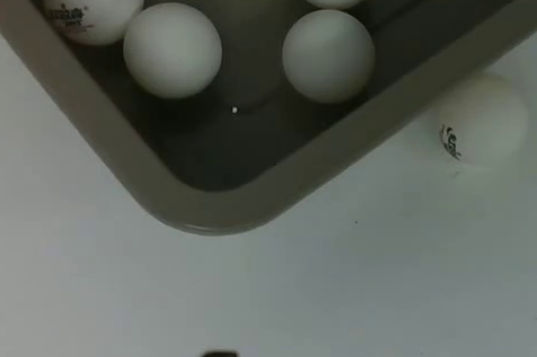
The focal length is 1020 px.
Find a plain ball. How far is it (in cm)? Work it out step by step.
Pixel: (172, 39)
Opposite edges: (123, 51), (221, 51)
Size in pixels = 221 - 123 = 98 px
Physical size: about 4.0 cm
Depth = focal length * physical size / size in pixels = 1020 * 4.0 / 98 = 41.6 cm
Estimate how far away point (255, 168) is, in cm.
43.6
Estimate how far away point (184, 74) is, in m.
0.418
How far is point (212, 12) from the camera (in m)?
0.462
